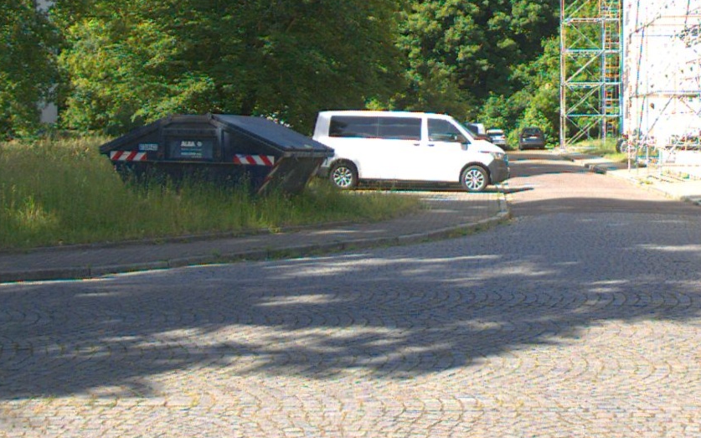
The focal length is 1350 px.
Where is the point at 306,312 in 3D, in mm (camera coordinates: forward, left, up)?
(11074, 357, -719)

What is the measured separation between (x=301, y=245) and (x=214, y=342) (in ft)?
28.5

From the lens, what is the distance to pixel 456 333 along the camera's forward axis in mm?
10081

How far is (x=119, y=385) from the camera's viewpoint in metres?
8.30

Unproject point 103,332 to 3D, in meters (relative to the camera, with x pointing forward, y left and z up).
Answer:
(10.21, 1.82, -0.79)

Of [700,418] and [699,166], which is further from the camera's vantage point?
[699,166]

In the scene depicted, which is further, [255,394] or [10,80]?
[10,80]

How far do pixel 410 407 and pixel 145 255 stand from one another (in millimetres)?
10810

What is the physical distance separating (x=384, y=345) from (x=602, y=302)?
2758mm

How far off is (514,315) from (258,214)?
1038 centimetres

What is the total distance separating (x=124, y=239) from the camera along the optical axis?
1874 cm

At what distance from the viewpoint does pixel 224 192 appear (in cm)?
2151

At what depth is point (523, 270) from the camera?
1444 cm

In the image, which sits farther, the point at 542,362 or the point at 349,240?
the point at 349,240

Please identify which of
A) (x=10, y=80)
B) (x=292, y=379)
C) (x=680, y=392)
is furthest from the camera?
(x=10, y=80)

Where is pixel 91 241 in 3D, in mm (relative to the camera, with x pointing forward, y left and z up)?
(18478, 3466, -280)

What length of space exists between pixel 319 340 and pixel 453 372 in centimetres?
161

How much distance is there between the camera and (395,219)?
23.1m

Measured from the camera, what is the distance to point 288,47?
48989 mm

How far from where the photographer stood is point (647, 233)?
19664mm

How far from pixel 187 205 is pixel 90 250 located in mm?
2819

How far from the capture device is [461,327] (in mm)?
10359

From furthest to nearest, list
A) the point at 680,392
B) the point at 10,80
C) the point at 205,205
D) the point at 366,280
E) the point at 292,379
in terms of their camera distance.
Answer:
the point at 10,80 → the point at 205,205 → the point at 366,280 → the point at 292,379 → the point at 680,392
